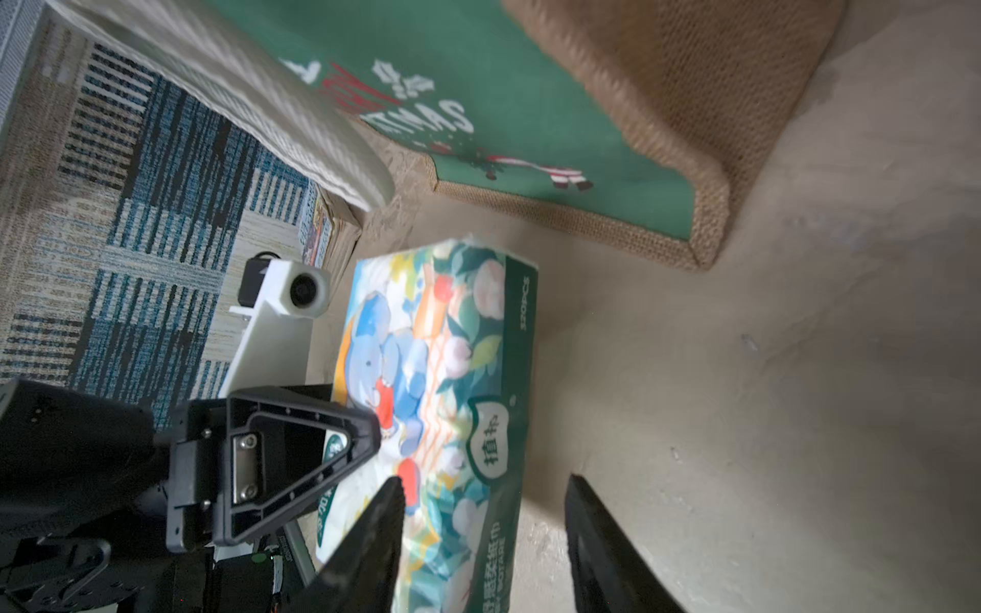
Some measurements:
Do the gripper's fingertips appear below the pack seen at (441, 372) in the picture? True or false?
True.

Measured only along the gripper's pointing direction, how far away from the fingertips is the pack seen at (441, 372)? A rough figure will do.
About 5 centimetres.

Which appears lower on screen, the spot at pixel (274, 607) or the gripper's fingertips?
The spot at pixel (274, 607).

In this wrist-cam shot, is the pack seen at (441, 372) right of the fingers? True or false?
False.

